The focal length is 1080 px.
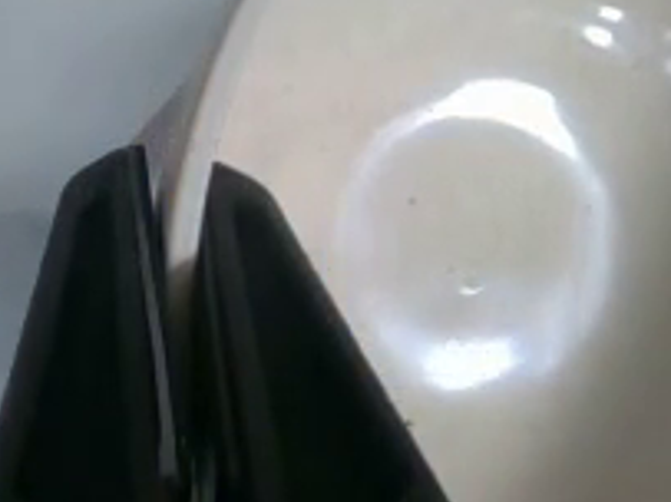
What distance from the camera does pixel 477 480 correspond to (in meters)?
0.183

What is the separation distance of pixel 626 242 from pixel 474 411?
38mm

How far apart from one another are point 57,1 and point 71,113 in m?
0.133

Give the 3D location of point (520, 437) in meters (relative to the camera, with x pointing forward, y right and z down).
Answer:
(0.187, 0.029, 0.031)

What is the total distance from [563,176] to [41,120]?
389mm

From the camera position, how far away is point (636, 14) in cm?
18.0

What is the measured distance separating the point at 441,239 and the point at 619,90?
3.7 centimetres

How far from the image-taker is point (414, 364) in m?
0.180

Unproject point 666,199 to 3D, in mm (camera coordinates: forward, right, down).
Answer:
(193, 53, -8)

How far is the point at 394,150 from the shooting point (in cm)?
17.2

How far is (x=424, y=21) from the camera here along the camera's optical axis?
0.163 m

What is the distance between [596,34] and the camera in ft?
0.590

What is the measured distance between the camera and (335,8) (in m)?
0.146

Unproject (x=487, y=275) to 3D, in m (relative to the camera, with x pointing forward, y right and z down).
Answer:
(0.185, 0.024, 0.004)

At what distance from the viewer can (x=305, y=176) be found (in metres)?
0.161

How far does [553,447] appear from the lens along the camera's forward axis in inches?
7.41
